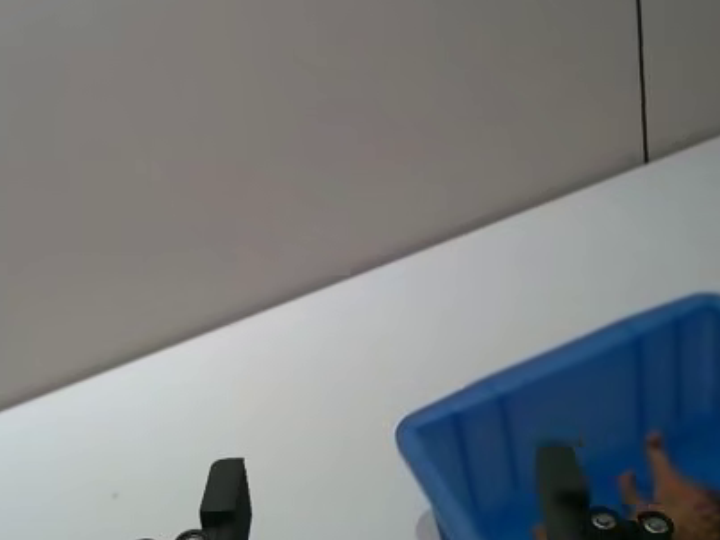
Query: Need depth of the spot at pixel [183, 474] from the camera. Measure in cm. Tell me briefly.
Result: Estimated at 41.4 centimeters.
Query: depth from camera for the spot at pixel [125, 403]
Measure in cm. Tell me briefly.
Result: 48.4 centimeters, roughly.
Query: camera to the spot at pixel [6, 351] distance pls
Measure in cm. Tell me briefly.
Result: The spot at pixel [6, 351] sits about 49.9 centimeters away.
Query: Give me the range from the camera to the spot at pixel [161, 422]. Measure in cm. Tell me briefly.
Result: Estimated at 45.7 centimeters.
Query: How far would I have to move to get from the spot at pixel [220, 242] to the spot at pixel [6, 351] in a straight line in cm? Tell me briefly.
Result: The distance is about 16.9 centimeters.
